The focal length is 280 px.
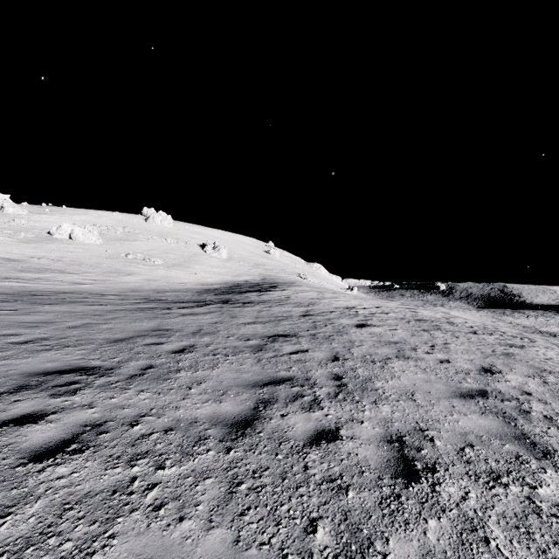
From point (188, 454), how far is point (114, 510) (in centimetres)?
90

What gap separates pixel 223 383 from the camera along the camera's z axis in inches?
214

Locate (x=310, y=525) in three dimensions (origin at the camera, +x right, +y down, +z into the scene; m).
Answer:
(0.27, 2.16, 2.46)

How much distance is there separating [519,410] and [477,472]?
2749 millimetres

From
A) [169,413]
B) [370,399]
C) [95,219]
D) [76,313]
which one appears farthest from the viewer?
[95,219]

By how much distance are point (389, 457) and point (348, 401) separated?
150 cm

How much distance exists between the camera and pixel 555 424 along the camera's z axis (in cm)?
473

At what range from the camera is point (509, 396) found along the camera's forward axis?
5.75 m

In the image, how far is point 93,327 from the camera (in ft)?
31.8

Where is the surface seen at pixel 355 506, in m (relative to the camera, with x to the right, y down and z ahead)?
(0.73, 2.18, 2.69)

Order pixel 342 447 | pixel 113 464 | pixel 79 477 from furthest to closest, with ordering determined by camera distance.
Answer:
pixel 342 447, pixel 113 464, pixel 79 477

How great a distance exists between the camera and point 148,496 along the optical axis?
2.67 meters

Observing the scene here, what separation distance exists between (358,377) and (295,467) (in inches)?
131

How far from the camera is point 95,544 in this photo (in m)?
2.18

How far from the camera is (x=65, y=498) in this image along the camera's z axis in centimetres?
259

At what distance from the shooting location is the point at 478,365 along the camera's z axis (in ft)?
26.1

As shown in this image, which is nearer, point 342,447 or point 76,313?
point 342,447

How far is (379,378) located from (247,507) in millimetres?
4340

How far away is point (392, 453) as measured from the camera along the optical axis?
3.54 m

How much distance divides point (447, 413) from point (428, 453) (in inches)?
57.5

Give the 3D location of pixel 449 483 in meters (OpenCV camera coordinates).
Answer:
(1.87, 2.24, 3.07)

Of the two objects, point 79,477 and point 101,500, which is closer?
point 101,500
